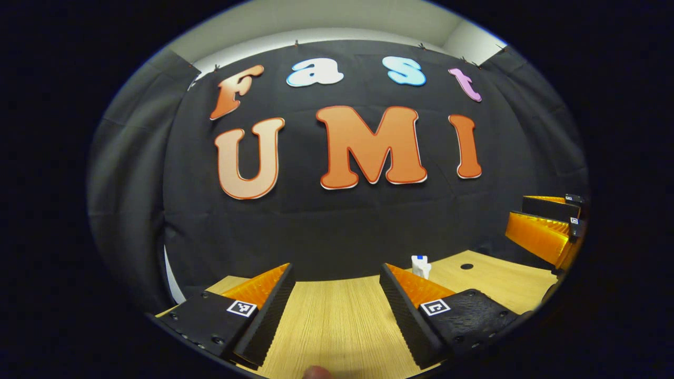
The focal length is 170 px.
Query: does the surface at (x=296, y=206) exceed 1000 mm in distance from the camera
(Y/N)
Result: N
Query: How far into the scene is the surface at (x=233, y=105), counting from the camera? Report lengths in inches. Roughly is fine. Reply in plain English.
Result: The camera sees the surface at (x=233, y=105) at a depth of 20 in.
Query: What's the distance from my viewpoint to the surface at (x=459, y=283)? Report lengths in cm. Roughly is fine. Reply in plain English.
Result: Seen from the camera, the surface at (x=459, y=283) lies at a depth of 35 cm.
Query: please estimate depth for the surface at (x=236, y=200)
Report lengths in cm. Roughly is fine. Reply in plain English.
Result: The surface at (x=236, y=200) lies at roughly 51 cm from the camera.
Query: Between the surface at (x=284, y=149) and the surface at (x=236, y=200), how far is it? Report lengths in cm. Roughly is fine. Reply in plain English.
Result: The vector from the surface at (x=236, y=200) to the surface at (x=284, y=149) has a length of 26 cm.
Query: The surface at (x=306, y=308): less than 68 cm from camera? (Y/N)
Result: Y
